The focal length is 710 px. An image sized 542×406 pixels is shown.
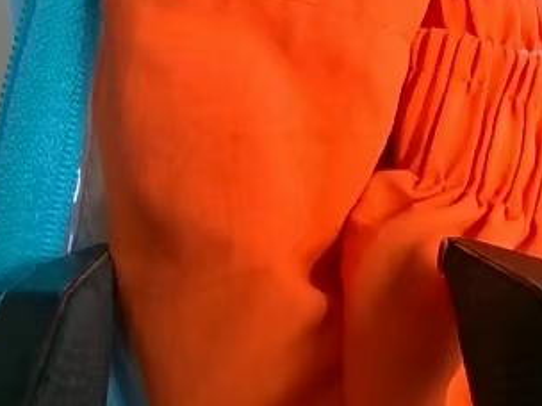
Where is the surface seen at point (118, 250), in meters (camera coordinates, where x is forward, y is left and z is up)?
(0.093, 0.020, -0.006)

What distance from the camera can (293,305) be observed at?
0.094 m

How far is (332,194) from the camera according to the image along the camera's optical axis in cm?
10.2

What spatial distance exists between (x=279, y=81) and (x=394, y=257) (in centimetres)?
3.0

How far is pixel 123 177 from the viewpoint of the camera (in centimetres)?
9.3

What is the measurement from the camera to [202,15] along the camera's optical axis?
3.84 inches

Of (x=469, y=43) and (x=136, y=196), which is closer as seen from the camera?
(x=136, y=196)

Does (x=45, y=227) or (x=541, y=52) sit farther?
(x=541, y=52)

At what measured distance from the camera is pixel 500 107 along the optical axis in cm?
12.6

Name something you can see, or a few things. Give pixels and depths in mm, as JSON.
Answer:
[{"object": "orange cloth", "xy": [264, 187], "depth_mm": 94}]

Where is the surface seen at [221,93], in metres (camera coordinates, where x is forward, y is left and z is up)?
(0.095, 0.007, 0.015)

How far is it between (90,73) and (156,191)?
0.021m

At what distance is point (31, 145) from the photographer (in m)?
0.095

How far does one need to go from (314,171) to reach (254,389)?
0.101 ft

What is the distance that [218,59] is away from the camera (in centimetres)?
9.6

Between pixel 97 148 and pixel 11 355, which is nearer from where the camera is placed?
pixel 11 355

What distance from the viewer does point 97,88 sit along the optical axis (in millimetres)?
98
